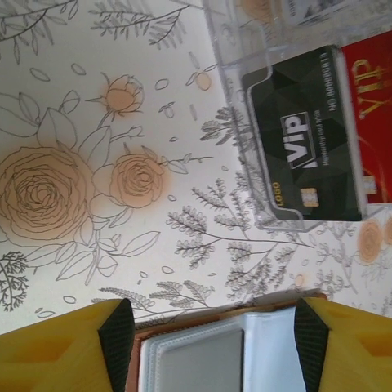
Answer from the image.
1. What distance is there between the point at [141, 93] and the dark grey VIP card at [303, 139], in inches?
3.4 in
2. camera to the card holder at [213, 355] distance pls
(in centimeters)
16.9 cm
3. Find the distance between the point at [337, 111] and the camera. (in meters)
0.152 m
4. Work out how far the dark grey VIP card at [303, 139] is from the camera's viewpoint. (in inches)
6.6 in
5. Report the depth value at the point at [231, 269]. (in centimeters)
18.8 cm
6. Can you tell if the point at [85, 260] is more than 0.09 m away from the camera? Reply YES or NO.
YES
